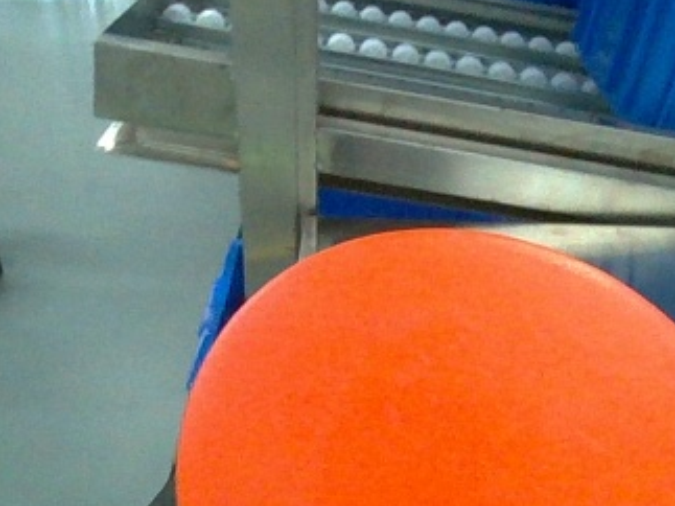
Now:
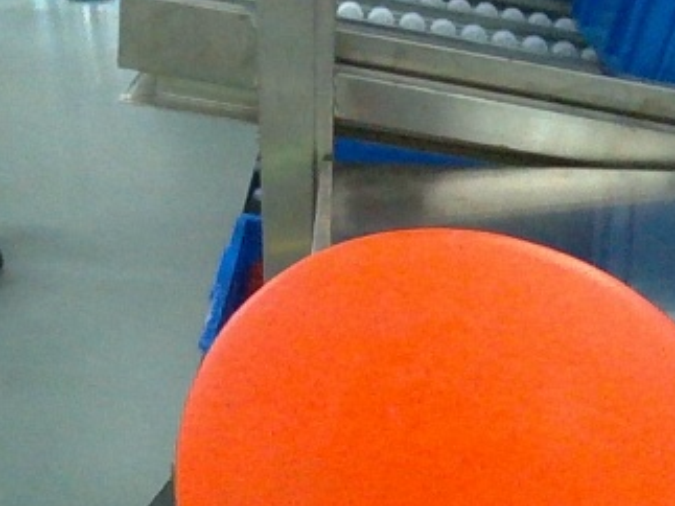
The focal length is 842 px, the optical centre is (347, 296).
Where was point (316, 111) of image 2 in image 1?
[298, 161]
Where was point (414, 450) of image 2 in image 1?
moved
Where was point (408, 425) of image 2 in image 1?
moved
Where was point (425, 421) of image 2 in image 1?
moved
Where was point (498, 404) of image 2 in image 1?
moved
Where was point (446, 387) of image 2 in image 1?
moved
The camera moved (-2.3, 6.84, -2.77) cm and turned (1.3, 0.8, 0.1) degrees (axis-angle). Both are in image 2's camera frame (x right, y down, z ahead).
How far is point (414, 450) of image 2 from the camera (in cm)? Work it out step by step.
Match in image 1: it moved, so can't triangulate
Depth ≈ 6.3 cm
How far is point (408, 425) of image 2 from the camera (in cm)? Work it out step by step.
Match in image 1: it moved, so can't triangulate
Depth ≈ 6.4 cm
